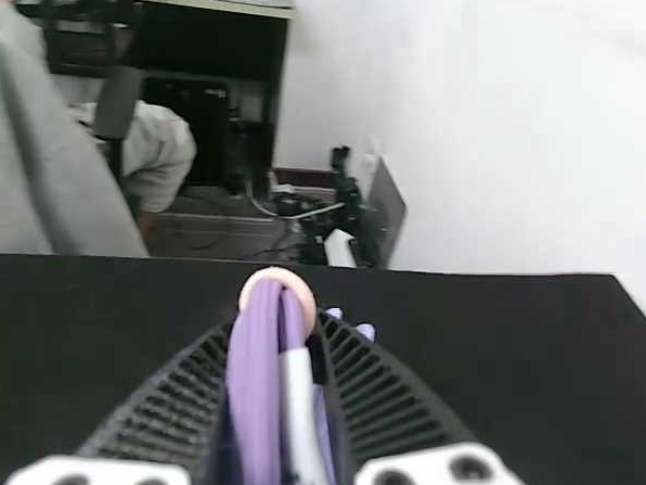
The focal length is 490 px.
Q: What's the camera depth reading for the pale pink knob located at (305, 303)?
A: Around 13.0 cm.
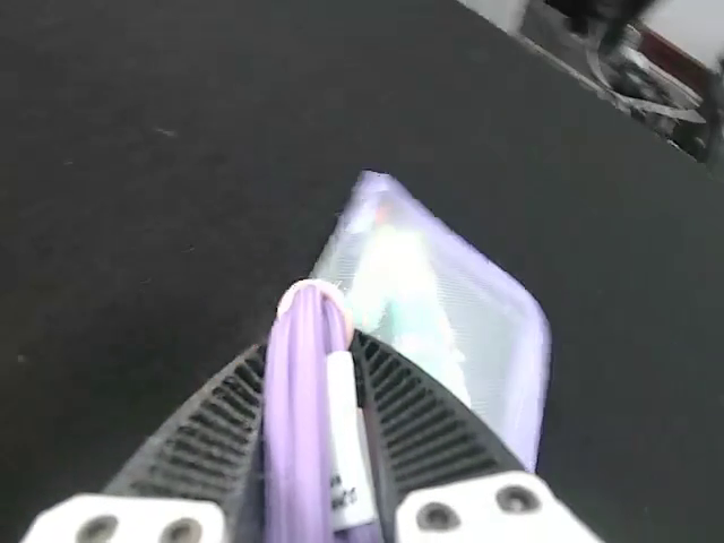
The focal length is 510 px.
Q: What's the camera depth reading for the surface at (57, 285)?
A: Around 24.5 cm.
